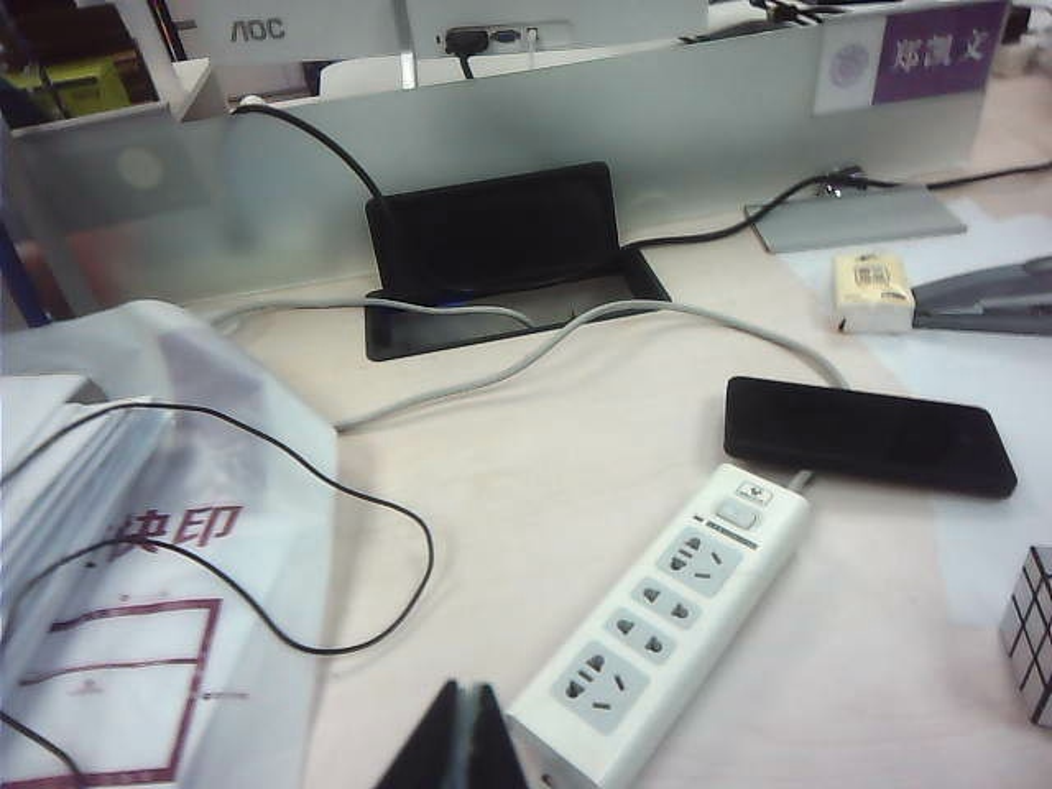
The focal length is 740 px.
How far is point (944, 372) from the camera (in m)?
0.54
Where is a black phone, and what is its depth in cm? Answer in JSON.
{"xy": [819, 428], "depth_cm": 48.0}
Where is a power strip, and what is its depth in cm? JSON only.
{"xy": [597, 710], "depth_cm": 33.2}
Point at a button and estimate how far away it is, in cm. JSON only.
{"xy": [732, 510], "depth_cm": 41.5}
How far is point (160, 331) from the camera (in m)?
0.52
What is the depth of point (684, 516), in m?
0.42
